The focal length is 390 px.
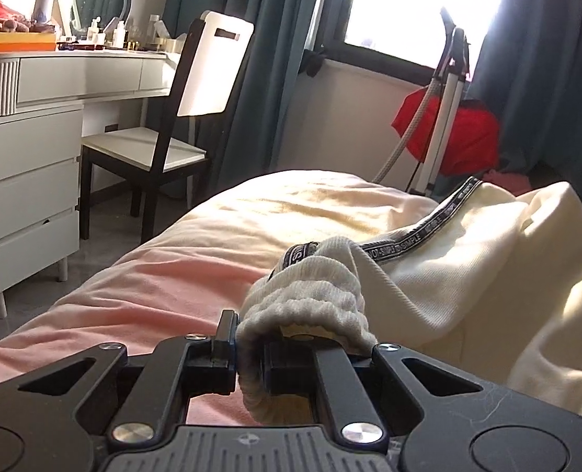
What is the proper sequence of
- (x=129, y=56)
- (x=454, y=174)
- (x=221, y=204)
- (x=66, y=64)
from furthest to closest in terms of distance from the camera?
(x=454, y=174) → (x=129, y=56) → (x=66, y=64) → (x=221, y=204)

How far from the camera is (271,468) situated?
0.06 meters

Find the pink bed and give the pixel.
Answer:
(151, 286)

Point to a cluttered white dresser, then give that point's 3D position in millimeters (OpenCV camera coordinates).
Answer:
[35, 134], at (-676, -272, 859)

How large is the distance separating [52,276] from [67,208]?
0.32 metres

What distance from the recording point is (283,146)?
187.4cm

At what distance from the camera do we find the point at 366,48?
164.9 centimetres

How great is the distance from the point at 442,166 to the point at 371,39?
2.507ft

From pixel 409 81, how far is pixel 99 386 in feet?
5.91

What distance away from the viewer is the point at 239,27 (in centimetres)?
118.5

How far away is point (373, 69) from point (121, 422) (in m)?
1.84

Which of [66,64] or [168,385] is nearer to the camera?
[168,385]

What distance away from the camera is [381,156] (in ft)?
5.73

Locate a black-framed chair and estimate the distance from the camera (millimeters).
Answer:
(167, 123), 1158 millimeters

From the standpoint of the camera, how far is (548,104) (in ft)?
4.44

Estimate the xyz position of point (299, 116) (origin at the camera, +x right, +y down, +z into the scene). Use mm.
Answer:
(46, -564, 1798)

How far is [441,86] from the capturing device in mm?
1122

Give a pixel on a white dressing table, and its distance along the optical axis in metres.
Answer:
(52,71), 0.830 metres

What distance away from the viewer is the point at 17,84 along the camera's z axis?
74.1 centimetres

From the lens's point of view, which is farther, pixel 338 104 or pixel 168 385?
pixel 338 104

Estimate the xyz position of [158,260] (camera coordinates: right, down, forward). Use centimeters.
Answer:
(-13.1, 2.5, 37.3)
